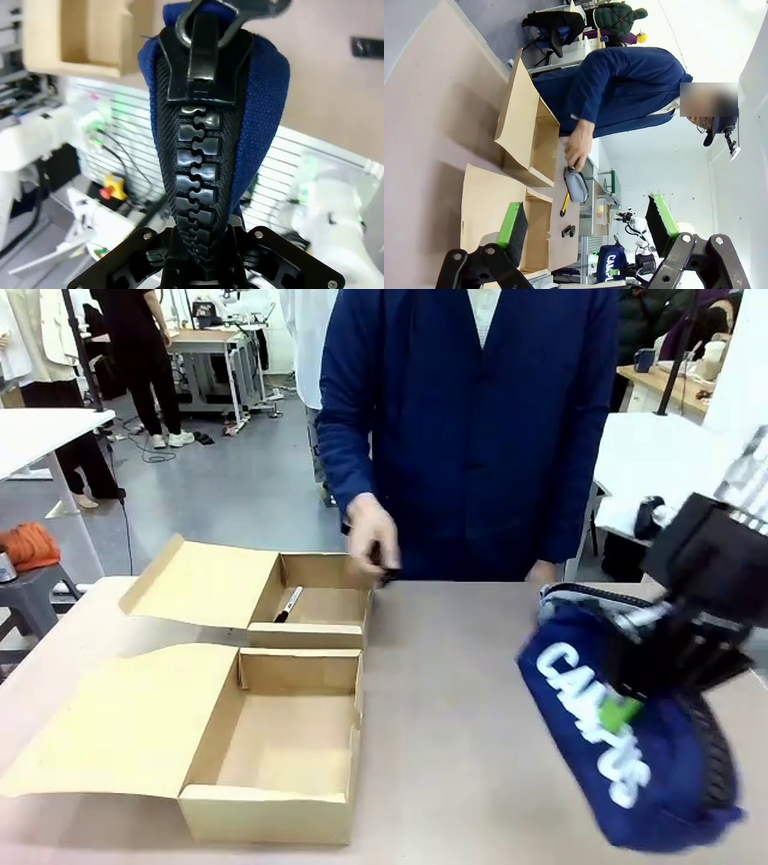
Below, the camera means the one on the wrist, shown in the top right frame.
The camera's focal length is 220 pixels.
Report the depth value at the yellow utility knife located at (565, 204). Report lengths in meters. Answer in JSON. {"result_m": 1.042}
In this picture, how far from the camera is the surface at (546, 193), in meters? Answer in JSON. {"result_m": 0.862}
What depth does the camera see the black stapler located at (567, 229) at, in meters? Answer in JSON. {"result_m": 1.033}
